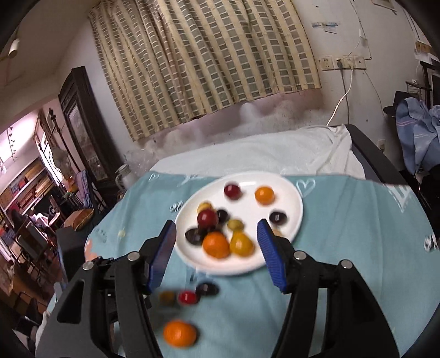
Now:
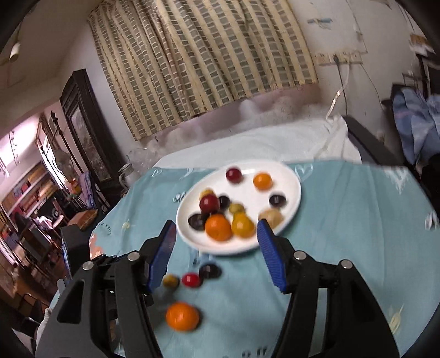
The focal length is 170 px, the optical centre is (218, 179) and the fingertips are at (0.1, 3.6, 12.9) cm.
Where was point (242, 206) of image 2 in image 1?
[241, 222]
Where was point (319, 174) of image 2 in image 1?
[322, 189]
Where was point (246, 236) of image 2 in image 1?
[245, 255]
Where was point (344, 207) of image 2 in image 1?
[348, 224]
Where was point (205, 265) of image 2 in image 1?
[202, 284]
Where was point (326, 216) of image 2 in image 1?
[328, 236]
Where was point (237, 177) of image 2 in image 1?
[236, 193]
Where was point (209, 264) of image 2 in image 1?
[207, 282]
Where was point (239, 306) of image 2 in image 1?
[237, 324]
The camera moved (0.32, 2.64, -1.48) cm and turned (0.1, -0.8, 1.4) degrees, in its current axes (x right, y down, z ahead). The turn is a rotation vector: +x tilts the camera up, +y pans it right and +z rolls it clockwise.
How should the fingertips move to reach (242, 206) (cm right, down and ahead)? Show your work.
Same point in image 1: (241, 222)
Lens distortion: small
With the camera's turn undone = (241, 222) rotated by (-0.1, 0.8, -1.4) degrees = (244, 222)
Parallax in y = 222 - 206 = 16 px
Pixels from centre = 222 - 179 = 43 px
Depth = (focal length · move down - pixels from centre · move ahead) / parallax = (170 · 2.64 - 43 · (-1.48)) / 16 = (448.8 - (-63.64)) / 16 = 512.44 / 16 = 32.0 cm
Right of the camera ≈ 4.7 cm
Down from the camera ≈ 5.1 cm
From the fingertips = (right, down, depth) - fingertips = (4.7, 5.1, 32.0) - (0.1, 3.6, 12.9) = (4.6, 1.5, 19.1) cm
Would the fingertips close on that exact spot? no
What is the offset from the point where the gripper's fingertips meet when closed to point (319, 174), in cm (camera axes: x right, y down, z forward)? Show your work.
Same point in image 1: (322, 189)
Lens distortion: too large to triangulate
Estimated depth ≈ 29.5 cm
Right of the camera ≈ 20.2 cm
Down from the camera ≈ -1.1 cm
From the fingertips = (right, down, depth) - fingertips = (20.2, -1.1, 29.5) - (0.1, 3.6, 12.9) = (20.1, -4.7, 16.6) cm
Would the fingertips close on that exact spot? no
